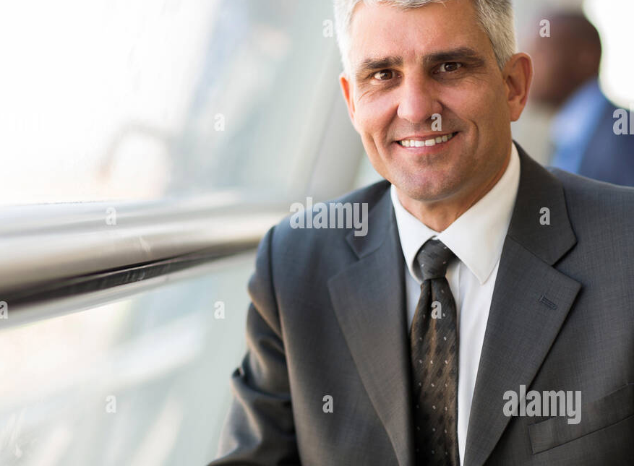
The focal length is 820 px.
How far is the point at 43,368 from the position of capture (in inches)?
66.7

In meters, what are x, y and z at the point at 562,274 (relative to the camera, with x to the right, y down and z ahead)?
(0.42, 0.07, 1.40)

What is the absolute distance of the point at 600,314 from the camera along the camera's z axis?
1.34 metres

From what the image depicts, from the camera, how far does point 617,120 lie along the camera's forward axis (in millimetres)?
2696

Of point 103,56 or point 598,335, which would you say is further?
point 103,56

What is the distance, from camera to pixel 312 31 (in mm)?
2689

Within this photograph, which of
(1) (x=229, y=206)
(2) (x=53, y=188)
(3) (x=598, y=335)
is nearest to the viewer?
(3) (x=598, y=335)

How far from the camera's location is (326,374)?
1.50 m

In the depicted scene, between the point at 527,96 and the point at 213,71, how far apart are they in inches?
37.9

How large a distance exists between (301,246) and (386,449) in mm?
429

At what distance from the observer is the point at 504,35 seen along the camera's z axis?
147 centimetres

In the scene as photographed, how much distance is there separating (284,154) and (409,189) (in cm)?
132

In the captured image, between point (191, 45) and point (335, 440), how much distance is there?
1.14 meters

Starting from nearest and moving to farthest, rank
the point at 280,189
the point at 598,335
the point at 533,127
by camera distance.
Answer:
1. the point at 598,335
2. the point at 280,189
3. the point at 533,127

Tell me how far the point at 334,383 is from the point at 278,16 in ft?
4.60

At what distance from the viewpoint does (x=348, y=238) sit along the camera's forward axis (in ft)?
5.31

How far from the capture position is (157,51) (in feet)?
6.46

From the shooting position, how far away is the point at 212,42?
87.2 inches

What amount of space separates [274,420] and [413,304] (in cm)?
34

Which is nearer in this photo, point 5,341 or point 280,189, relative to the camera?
point 5,341

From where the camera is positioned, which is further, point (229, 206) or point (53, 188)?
point (229, 206)

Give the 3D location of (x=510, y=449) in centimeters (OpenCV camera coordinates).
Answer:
(32, 36, 134)

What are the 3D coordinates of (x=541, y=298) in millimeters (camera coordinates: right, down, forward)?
(382, 112, 1385)
